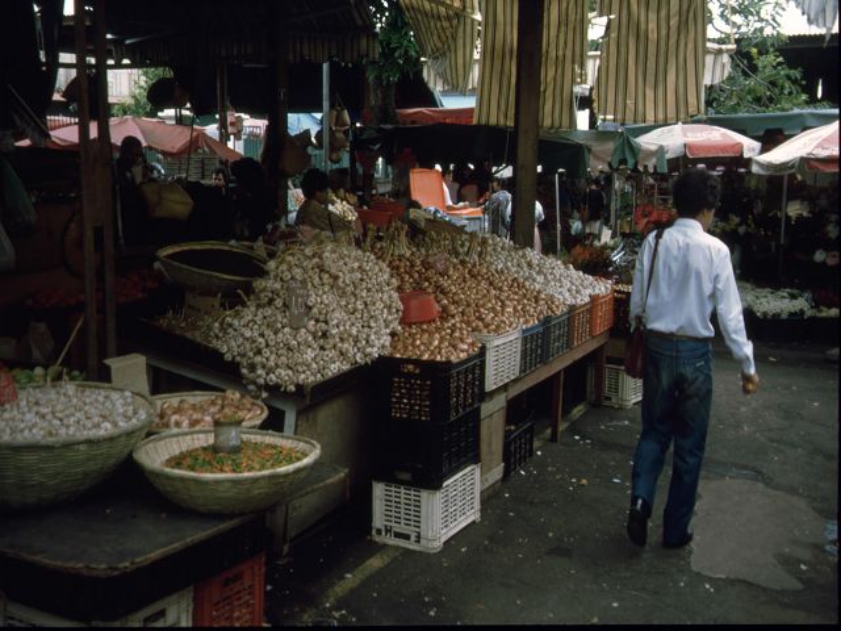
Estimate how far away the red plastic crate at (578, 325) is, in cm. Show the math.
Opposite edges: (589, 302), (569, 348)
Actual size ≈ 43.1 cm
Size in pixels = √((589 - 569)² + (348 - 302)²) = 50 px
Focal length ≈ 840 px
Depth = focal length · actual size / size in pixels = 840 · 43.1 / 50 = 724.1 cm
